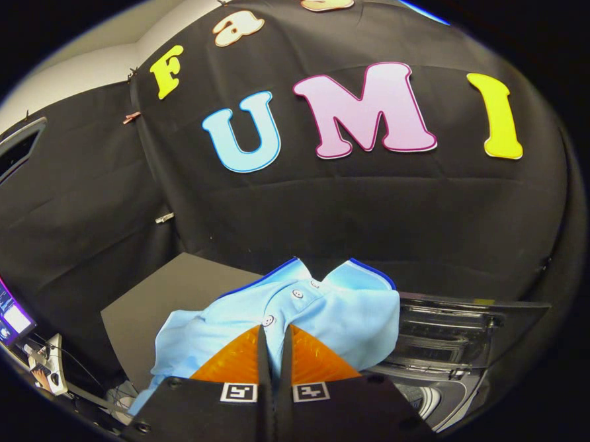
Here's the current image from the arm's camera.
Prompt: What's the distance from my viewpoint to the spot at pixel (443, 188)? Tell me briefly.
Response: 0.504m from the camera.

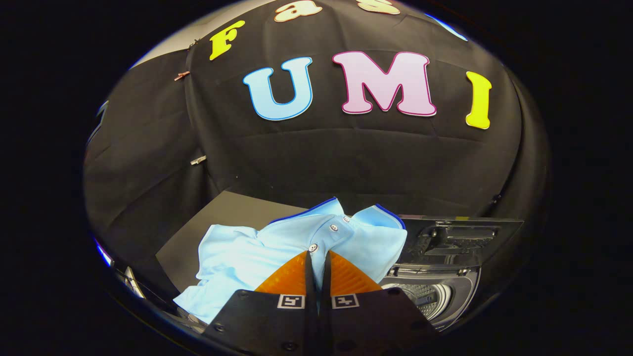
Prompt: What's the distance from my viewpoint to the spot at pixel (283, 145)? Tell me briefly.
Response: 0.719m from the camera.

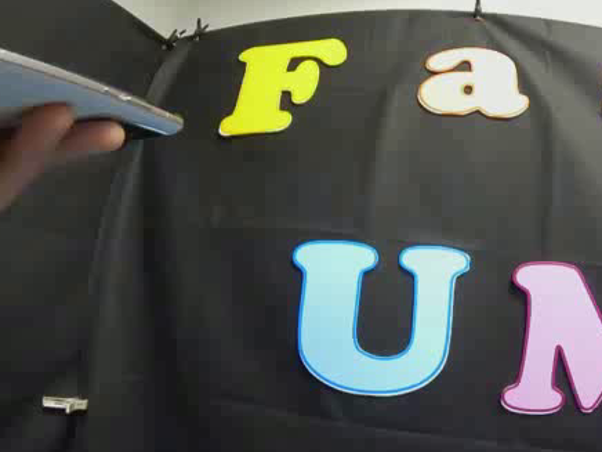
Prompt: What's the distance from my viewpoint to the spot at pixel (501, 10)? Tell me briefly.
Response: 0.963m from the camera.

